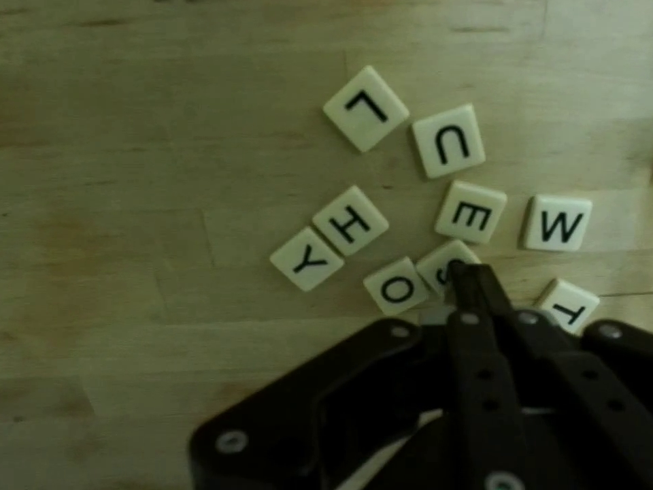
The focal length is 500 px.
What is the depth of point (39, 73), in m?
0.144
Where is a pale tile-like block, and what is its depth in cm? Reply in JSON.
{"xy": [305, 257], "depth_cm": 17.0}
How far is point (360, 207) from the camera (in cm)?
16.2
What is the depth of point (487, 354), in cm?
10.4
